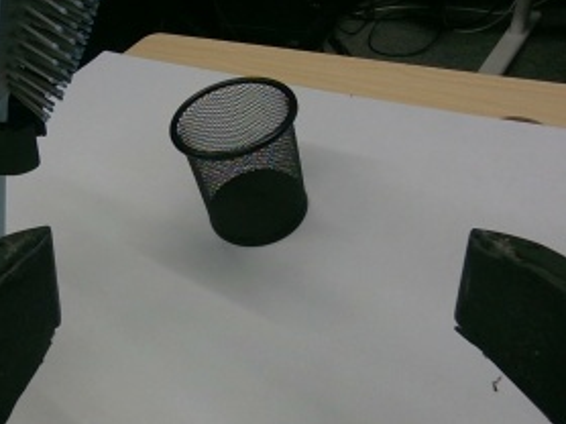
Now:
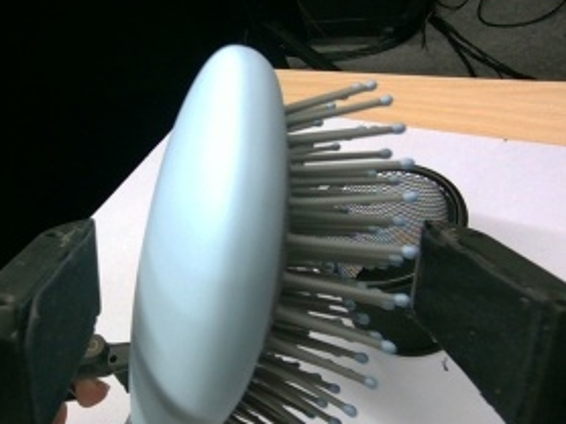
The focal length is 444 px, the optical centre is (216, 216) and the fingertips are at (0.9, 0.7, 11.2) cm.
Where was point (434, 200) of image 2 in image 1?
[279, 104]
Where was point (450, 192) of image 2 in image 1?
[292, 101]
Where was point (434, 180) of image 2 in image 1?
[279, 89]
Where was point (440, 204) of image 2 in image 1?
[283, 108]
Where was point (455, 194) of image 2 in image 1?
[293, 103]
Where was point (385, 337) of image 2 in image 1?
[213, 218]
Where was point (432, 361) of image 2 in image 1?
[277, 250]
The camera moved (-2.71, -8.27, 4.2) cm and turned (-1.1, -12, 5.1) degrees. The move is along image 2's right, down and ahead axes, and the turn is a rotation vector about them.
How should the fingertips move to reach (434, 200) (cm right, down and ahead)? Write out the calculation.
Match in image 1: (279, 104)
Lens distortion: small
With the camera's turn undone = (279, 104) rotated by (1.1, 12, -5.1) degrees = (367, 79)
Shift in y = 79 - 200 = -121 px
Pixels from centre = 79 - 216 = -137 px
Depth = (focal length × move down - pixels from centre × move ahead) / shift = (444 × (-8.27) - (-137) × 4.2) / (-121) = (-3671.88 - (-575.4)) / (-121) = -3096.48 / (-121) = 25.6 cm
Right of the camera = (x - centre x) × depth / focal length = (434 - 216) × 25.6 / 444 = 12.6 cm
Down from the camera = (y - centre y) × depth / focal length = (200 - 216) × 25.6 / 444 = -0.9 cm
Offset = (right, down, depth) - fingertips = (12.6, -0.9, 25.6) - (0.9, 0.7, 11.2) = (11.7, -1.6, 14.4) cm
Between the fingers? no
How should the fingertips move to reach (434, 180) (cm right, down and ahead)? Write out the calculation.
Match in image 1: (279, 89)
Lens distortion: small
With the camera's turn undone = (279, 89) rotated by (1.1, 12, -5.1) degrees = (366, 63)
Shift in y = 63 - 180 = -117 px
Pixels from centre = 63 - 216 = -153 px
Depth = (focal length × move down - pixels from centre × move ahead) / shift = (444 × (-8.27) - (-153) × 4.2) / (-117) = (-3671.88 - (-642.6)) / (-117) = -3029.28 / (-117) = 25.9 cm
Right of the camera = (x - centre x) × depth / focal length = (434 - 216) × 25.9 / 444 = 12.7 cm
Down from the camera = (y - centre y) × depth / focal length = (180 - 216) × 25.9 / 444 = -2.1 cm
Offset = (right, down, depth) - fingertips = (12.7, -2.1, 25.9) - (0.9, 0.7, 11.2) = (11.8, -2.8, 14.7) cm
Between the fingers? no
